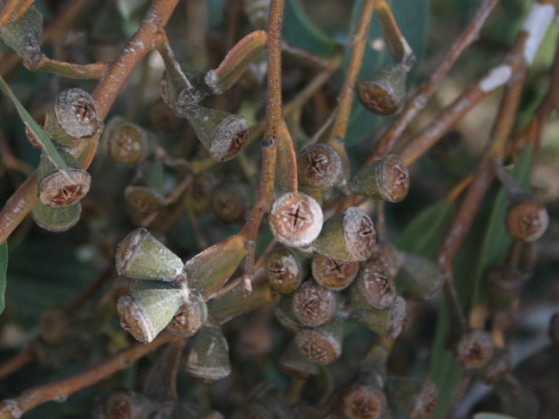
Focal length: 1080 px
the cluster of buds at (71, 178)_width ... 0.014 metres
distance camera to the cluster of buds at (71, 178) ... 0.207 metres
the cluster of buds at (71, 178) longest dimension ... 0.028 metres
